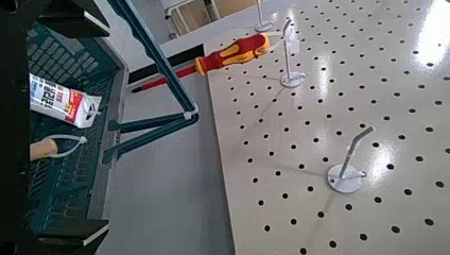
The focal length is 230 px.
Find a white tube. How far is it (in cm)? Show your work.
Position in the image: (62, 98)
Edge pixels: (56, 118), (66, 88)
Span in the image = √((66 − 56)² + (118 − 88)²) = 32 px
True span ≈ 4.2 cm
Depth = focal length × true span ÷ span in the image = 230 × 4.2 ÷ 32 = 30.2 cm
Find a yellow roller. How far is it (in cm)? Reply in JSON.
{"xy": [48, 148], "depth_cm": 25.3}
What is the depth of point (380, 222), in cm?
21.7
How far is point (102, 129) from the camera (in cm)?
29.8
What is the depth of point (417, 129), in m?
0.255
